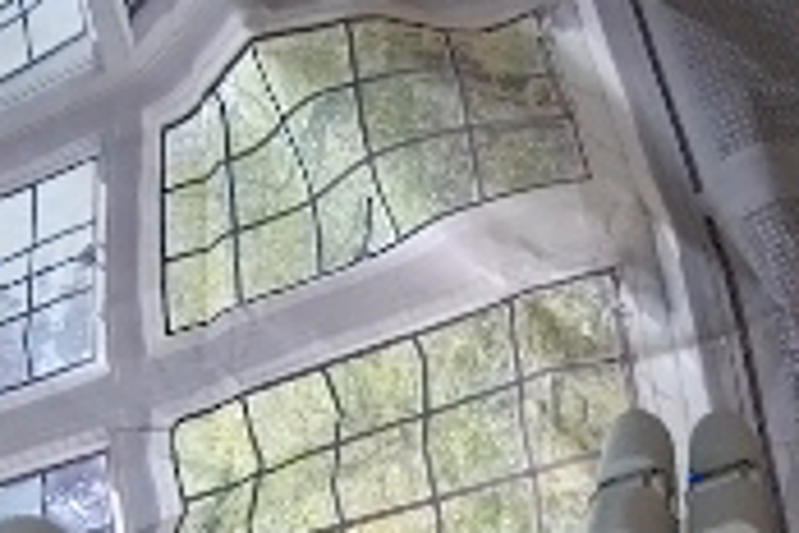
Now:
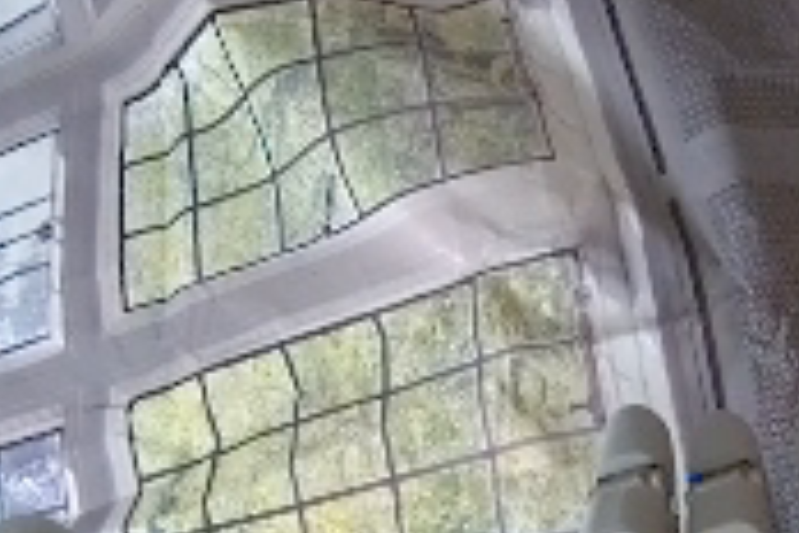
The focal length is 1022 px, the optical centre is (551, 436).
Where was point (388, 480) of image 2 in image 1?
[430, 499]
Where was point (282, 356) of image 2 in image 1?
[322, 378]
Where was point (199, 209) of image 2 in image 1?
[240, 232]
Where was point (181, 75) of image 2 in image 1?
[220, 101]
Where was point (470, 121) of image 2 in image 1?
[507, 144]
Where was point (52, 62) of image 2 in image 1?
[92, 89]
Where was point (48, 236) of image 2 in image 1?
[91, 261]
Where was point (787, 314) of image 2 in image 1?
out of view
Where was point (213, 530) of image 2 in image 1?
out of view
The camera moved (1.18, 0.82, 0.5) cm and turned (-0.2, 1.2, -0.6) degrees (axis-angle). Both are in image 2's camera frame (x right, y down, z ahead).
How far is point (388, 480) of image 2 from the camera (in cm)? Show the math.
In image 1: (430, 499)
Lens distortion: small
Without the rotation = (430, 499) rotated by (0.2, -1.2, 0.6) degrees = (408, 494)
Shift in x = 408 - 388 = 20 px
Pixels from centre = 408 - 551 = -143 px
Depth = (focal length * move right - pixels from centre * move ahead) / shift = (1022 * 1.18 - (-143) * 0.5) / 20 = (1205.96 - (-71.5)) / 20 = 1277.46 / 20 = 63.9 cm
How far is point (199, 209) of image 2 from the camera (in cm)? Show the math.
In image 1: (240, 232)
Lens distortion: small, but non-square pixels can throw off triangulation
Depth: about 74.0 cm
